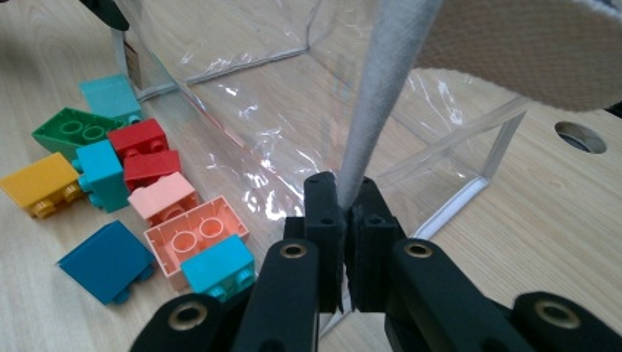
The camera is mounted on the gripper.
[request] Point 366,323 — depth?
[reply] about 7.1 inches
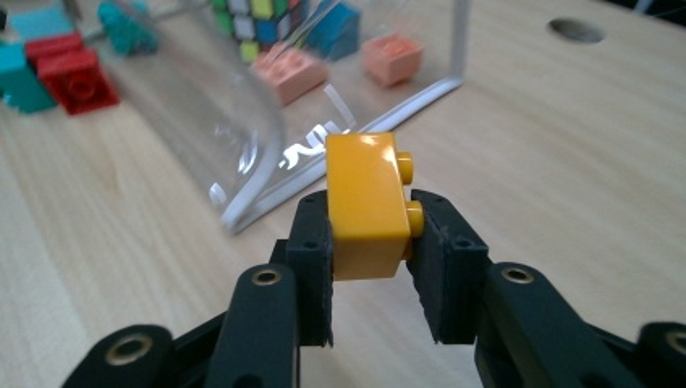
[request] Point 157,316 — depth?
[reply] about 6.0 inches
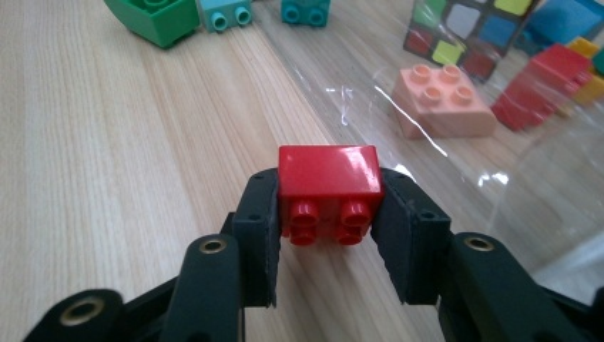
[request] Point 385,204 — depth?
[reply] about 3.3 inches
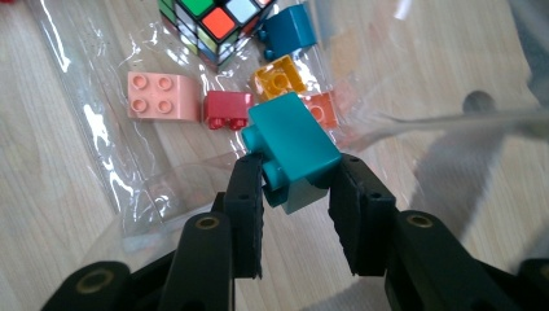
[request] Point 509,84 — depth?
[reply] about 12.4 inches
